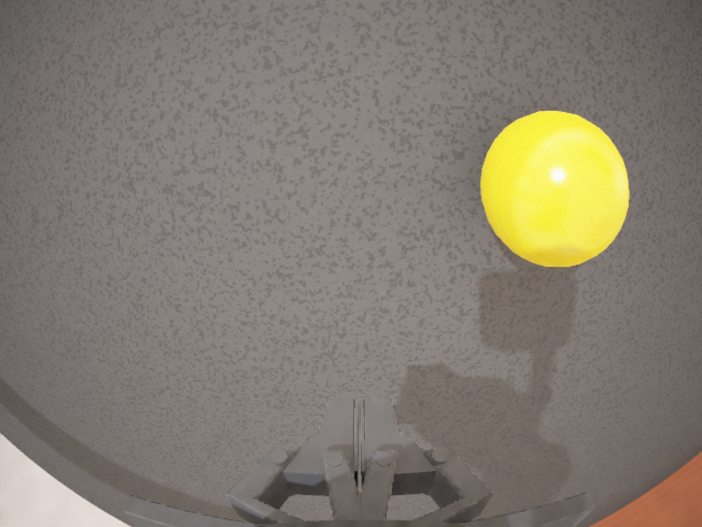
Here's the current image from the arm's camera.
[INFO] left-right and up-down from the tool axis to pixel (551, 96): 0.082 meters to the right, 0.104 meters up
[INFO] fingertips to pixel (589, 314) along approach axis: 0.067 meters
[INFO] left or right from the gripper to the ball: right
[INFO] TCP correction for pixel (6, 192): 0.214 meters to the left, 0.073 meters up
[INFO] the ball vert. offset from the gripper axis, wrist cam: 0.073 meters up
